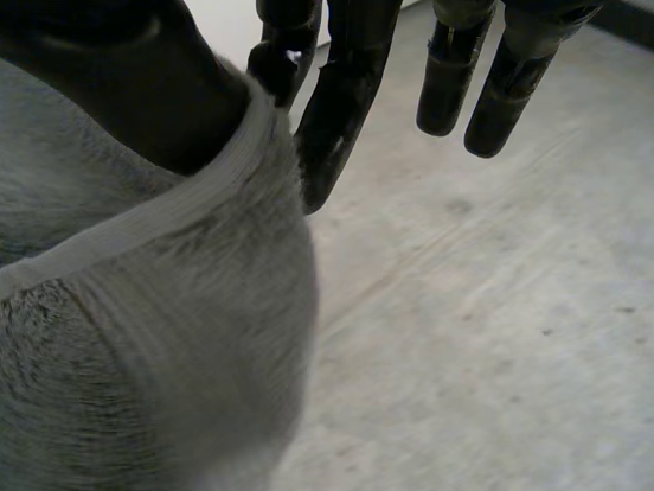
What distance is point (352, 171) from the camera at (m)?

About 0.898m.

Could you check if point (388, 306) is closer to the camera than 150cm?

yes

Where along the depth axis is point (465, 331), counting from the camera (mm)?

About 695mm.

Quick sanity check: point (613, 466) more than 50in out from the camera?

no

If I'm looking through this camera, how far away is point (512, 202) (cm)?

Point (512, 202) sits about 86.6cm away.

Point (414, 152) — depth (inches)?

Around 37.0in.

